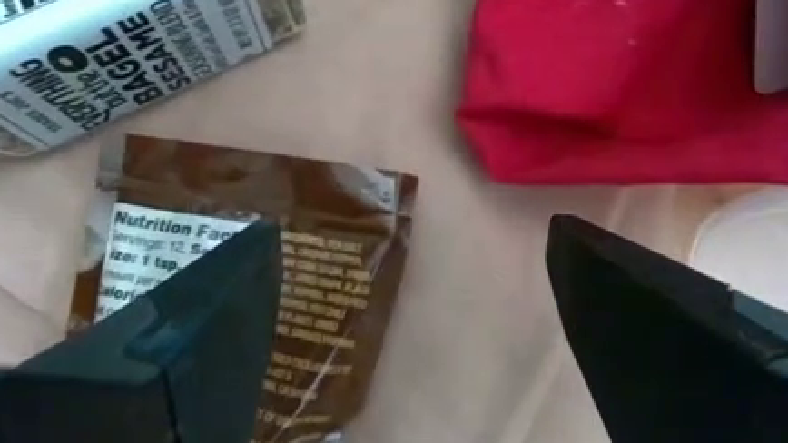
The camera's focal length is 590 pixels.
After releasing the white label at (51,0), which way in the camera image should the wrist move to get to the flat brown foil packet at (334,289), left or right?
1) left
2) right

2)

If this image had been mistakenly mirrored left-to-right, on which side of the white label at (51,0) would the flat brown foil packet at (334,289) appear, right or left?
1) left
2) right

1)

